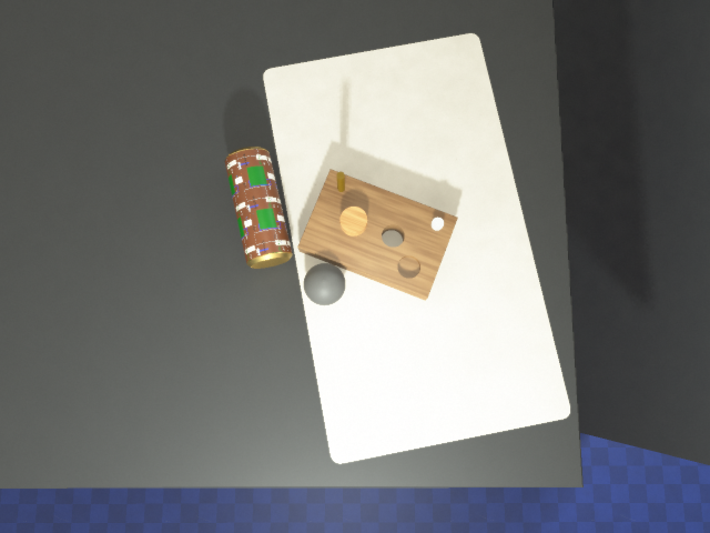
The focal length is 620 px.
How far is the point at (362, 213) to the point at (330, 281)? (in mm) roughly 87mm
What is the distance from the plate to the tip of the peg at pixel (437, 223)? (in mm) roughly 9mm
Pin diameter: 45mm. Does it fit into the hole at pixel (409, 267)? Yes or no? no
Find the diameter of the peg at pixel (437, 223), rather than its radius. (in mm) roughly 14mm
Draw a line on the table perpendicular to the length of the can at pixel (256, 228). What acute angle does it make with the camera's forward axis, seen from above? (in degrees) roughly 76°
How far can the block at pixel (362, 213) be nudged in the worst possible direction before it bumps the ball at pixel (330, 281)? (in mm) roughly 4mm
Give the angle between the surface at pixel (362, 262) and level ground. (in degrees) roughly 0°
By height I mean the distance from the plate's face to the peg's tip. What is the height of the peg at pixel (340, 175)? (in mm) roughly 48mm
